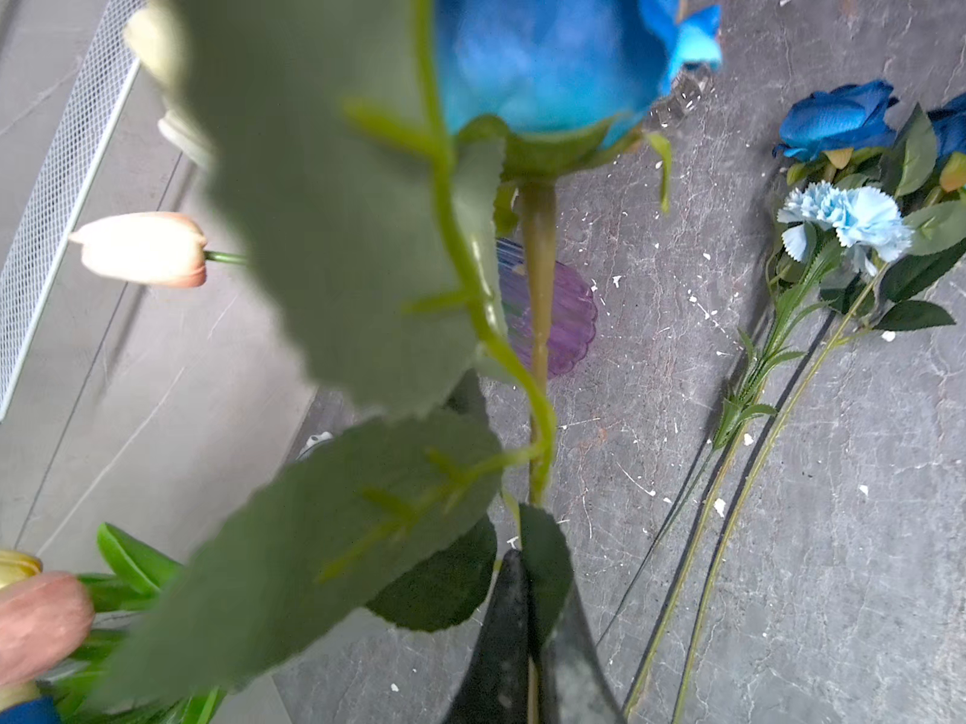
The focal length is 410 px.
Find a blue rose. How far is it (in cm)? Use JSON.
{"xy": [840, 119], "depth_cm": 26.7}
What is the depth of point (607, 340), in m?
0.380
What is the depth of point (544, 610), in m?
0.071
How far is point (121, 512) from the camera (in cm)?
50.2
